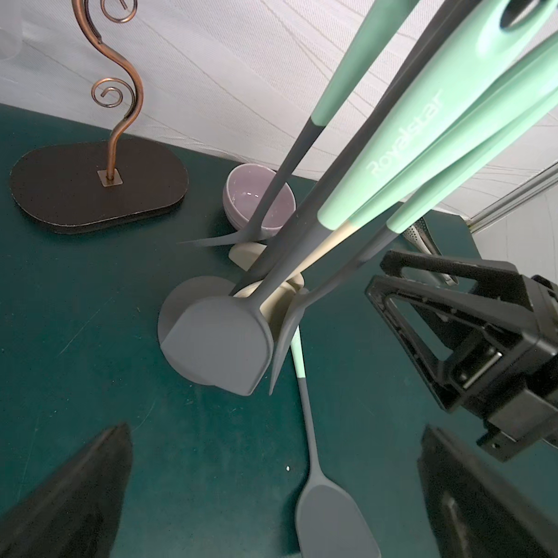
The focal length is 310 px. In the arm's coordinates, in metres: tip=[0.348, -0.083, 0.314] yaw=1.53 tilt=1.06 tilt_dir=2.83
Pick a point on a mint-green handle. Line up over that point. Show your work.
Mint-green handle: pixel (480, 49)
Spot straight below the gripper: (154, 460)
Offset right in the picture ≈ 0.029 m
Offset up in the picture ≈ 0.091 m
Picture right, in the arm's axes = (cos(yaw), sin(yaw)) = (cos(1.53), sin(1.53)) = (0.041, 0.999)
Picture up, in the arm's axes = (-sin(yaw), cos(yaw)) = (-0.999, 0.041)
Move = offset right × picture right + offset up × picture up = 0.029 × (0.041, 0.999) + 0.091 × (-0.999, 0.041) = (-0.090, 0.033) m
Goal = tip + move = (0.348, -0.083) + (-0.090, 0.033) = (0.258, -0.050) m
Length of the move = √((-0.090)² + 0.033²) = 0.096 m
Lined up before moving (within 0.02 m)? 0.096 ≥ 0.02, so no
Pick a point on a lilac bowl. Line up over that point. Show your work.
Lilac bowl: pixel (248, 181)
Spot straight below the gripper: (154, 460)
Offset right in the picture ≈ 0.070 m
Offset up in the picture ≈ 0.358 m
Picture right, in the arm's axes = (cos(yaw), sin(yaw)) = (cos(1.53), sin(1.53)) = (0.041, 0.999)
Picture up, in the arm's axes = (-sin(yaw), cos(yaw)) = (-0.999, 0.041)
Move = offset right × picture right + offset up × picture up = 0.070 × (0.041, 0.999) + 0.358 × (-0.999, 0.041) = (-0.355, 0.085) m
Goal = tip + move = (0.348, -0.083) + (-0.355, 0.085) = (-0.007, 0.002) m
Length of the move = √((-0.355)² + 0.085²) = 0.365 m
Lined up before moving (within 0.02 m)? 0.365 ≥ 0.02, so no
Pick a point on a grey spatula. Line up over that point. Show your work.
Grey spatula: pixel (334, 533)
Spot straight below the gripper: (154, 460)
Offset right in the picture ≈ 0.204 m
Offset up in the picture ≈ -0.069 m
Picture right, in the arm's axes = (cos(yaw), sin(yaw)) = (cos(1.53), sin(1.53)) = (0.041, 0.999)
Picture up, in the arm's axes = (-sin(yaw), cos(yaw)) = (-0.999, 0.041)
Move = offset right × picture right + offset up × picture up = 0.204 × (0.041, 0.999) + (-0.069) × (-0.999, 0.041) = (0.077, 0.201) m
Goal = tip + move = (0.348, -0.083) + (0.077, 0.201) = (0.425, 0.118) m
Length of the move = √(0.077² + 0.201²) = 0.215 m
Lined up before moving (within 0.02 m)? 0.215 ≥ 0.02, so no
